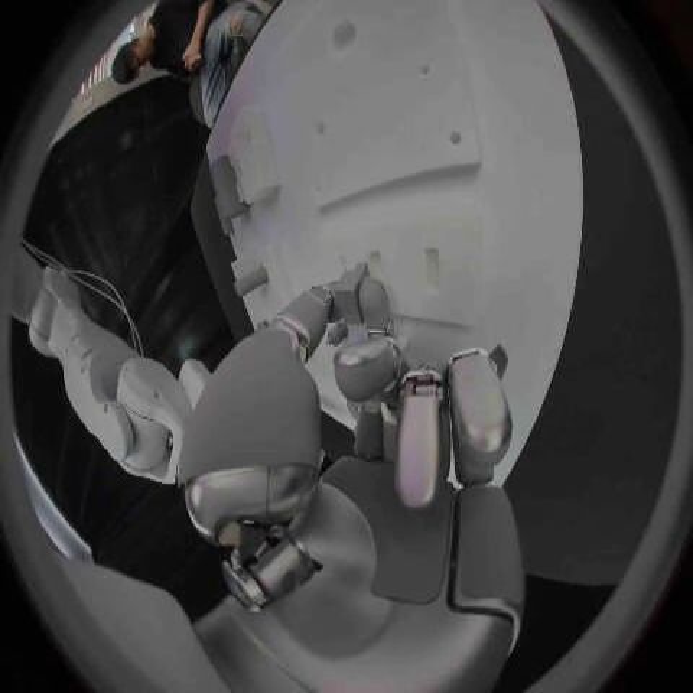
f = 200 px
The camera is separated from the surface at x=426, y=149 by 7 centimetres.
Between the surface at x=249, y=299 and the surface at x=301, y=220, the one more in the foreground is the surface at x=301, y=220.
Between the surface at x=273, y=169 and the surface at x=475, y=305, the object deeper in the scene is the surface at x=273, y=169.
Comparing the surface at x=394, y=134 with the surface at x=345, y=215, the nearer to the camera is the surface at x=394, y=134.
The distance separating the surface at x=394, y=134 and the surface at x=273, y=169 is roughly 12 centimetres.
